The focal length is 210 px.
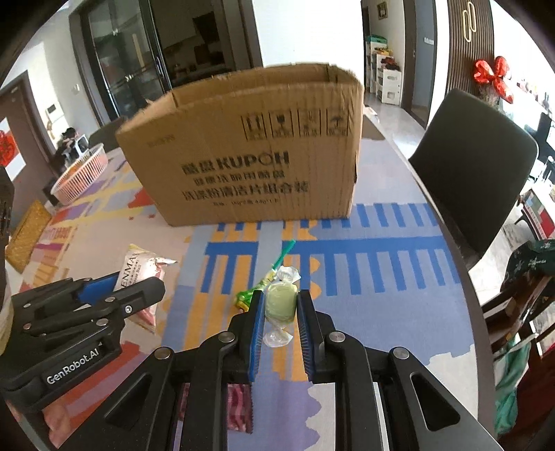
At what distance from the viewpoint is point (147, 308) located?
0.12 metres

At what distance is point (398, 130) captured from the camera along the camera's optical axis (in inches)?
76.46

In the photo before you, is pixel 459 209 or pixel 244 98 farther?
pixel 459 209

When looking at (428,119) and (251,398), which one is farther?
(428,119)

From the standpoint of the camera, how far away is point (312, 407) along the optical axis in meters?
0.13

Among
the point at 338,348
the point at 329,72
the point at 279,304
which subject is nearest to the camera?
the point at 338,348

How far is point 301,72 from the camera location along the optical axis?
0.699 feet

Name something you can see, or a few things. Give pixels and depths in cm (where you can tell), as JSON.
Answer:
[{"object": "dark chair", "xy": [475, 156]}, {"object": "open cardboard box", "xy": [250, 149], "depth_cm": 16.7}, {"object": "green lollipop", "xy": [258, 286]}, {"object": "clear wrapper", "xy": [280, 302]}, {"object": "dark red plaid packet", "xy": [239, 406], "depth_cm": 12.5}, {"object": "woven yellow mat", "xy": [26, 236]}]

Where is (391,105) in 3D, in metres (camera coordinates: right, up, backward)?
(1.736, 2.100, -2.549)

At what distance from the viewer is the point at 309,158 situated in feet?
0.56

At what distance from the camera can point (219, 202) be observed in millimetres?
222

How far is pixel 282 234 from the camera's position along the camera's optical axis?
0.23 meters

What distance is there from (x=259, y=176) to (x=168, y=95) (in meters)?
0.21

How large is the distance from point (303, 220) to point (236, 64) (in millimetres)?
1514

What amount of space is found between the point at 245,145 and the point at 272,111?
39 millimetres

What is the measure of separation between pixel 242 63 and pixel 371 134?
1.28 m

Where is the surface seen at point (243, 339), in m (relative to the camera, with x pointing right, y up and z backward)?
(-0.014, -0.039, -0.075)

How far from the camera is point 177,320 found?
0.603ft
